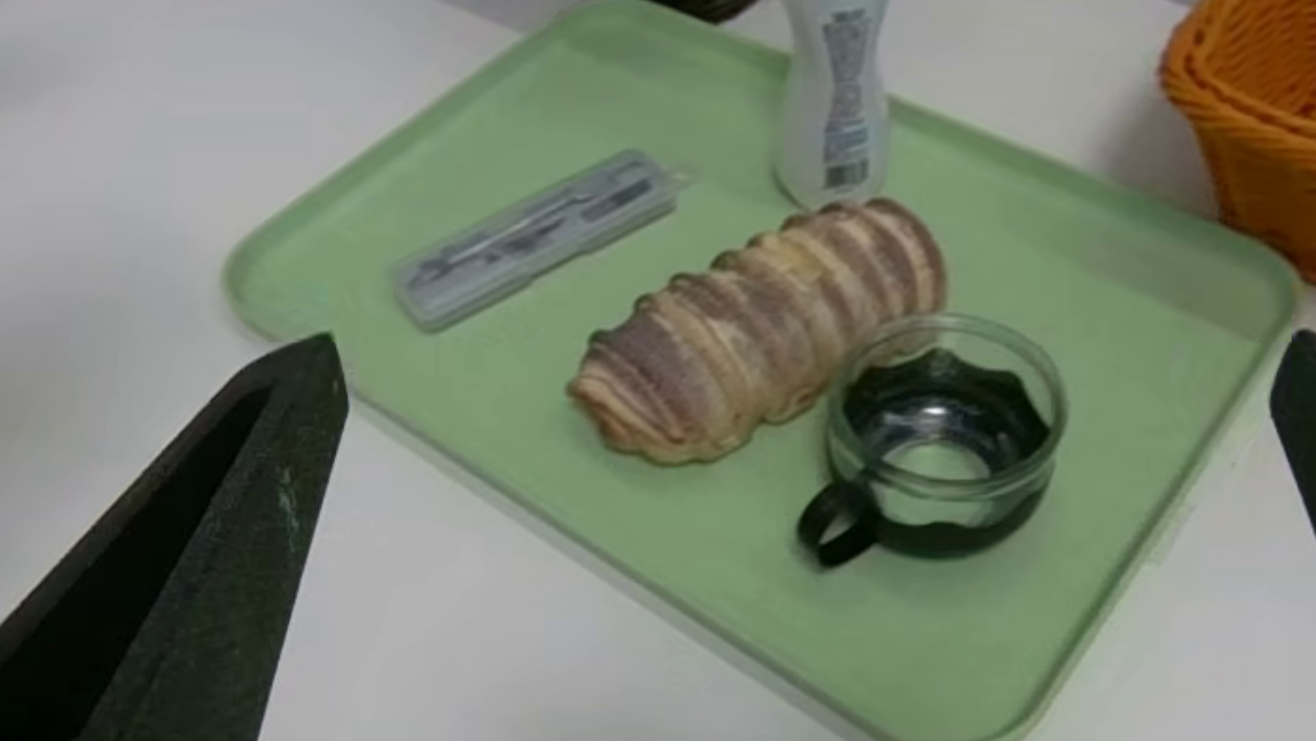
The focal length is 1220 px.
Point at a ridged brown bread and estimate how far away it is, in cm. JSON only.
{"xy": [719, 358], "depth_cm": 42.2}
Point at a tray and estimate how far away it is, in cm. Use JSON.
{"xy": [927, 646], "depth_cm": 39.3}
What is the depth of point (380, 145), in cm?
56.0
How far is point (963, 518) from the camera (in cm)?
38.7
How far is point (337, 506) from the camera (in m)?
0.447
